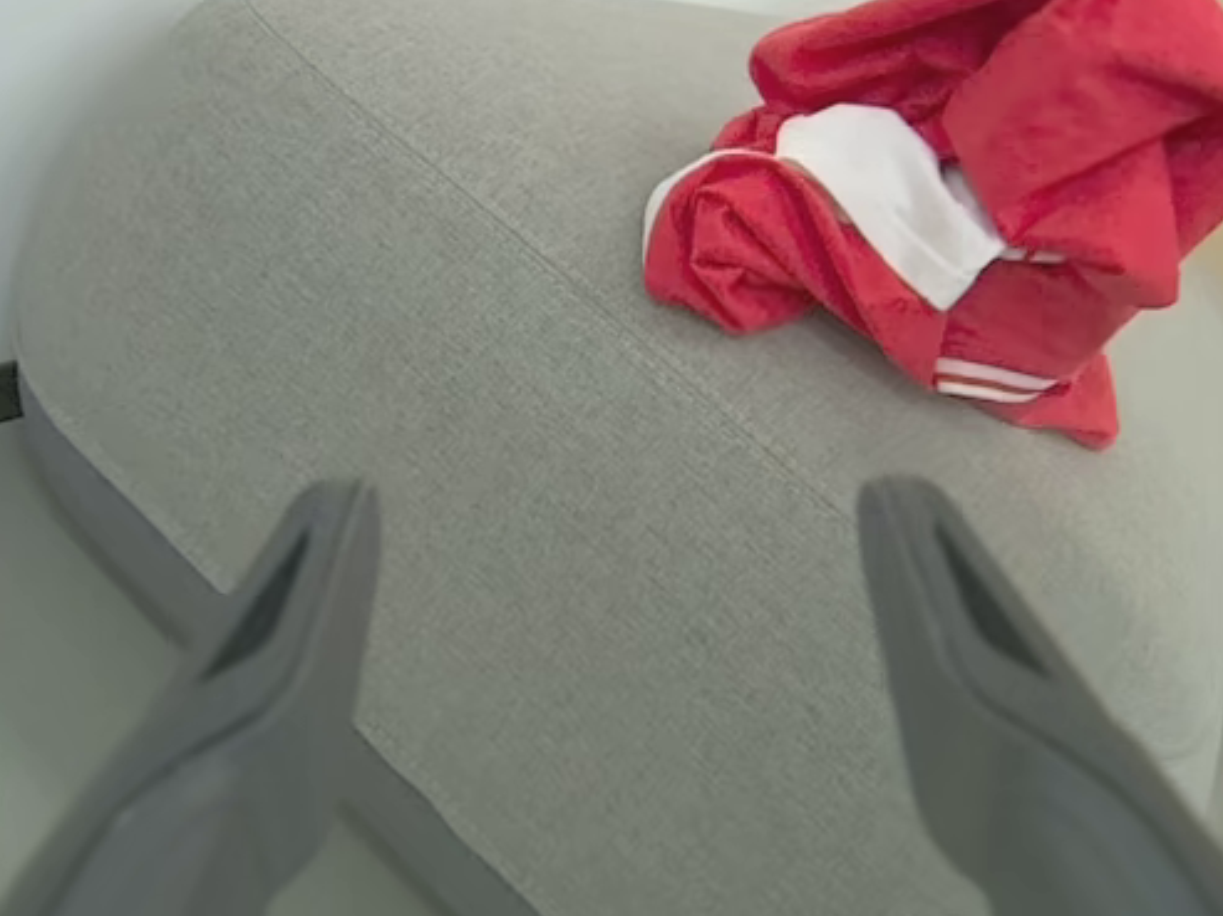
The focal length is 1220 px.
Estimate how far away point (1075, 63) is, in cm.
40.2
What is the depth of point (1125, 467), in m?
0.528
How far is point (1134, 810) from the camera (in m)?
0.073
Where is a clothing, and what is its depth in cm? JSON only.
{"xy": [1013, 130], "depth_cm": 42.4}
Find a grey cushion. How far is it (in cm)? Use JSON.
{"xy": [331, 291], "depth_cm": 47.6}
